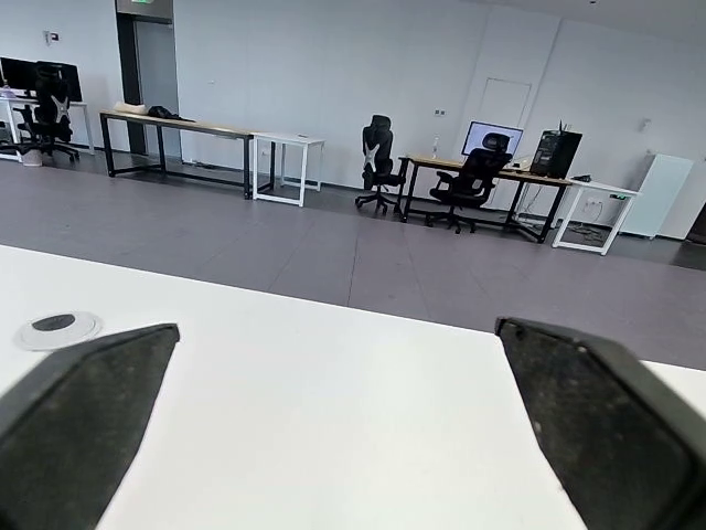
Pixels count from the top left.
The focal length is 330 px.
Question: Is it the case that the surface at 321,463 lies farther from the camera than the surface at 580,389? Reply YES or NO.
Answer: YES

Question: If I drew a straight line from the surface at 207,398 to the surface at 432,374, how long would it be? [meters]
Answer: Approximately 0.195 metres

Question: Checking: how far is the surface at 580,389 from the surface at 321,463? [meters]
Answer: Approximately 0.195 metres

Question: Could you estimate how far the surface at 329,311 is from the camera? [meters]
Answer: Approximately 0.388 metres

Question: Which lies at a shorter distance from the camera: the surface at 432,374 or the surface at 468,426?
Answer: The surface at 468,426

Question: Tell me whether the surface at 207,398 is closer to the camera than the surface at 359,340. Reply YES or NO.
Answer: YES

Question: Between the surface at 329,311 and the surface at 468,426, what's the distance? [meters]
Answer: Approximately 0.188 metres

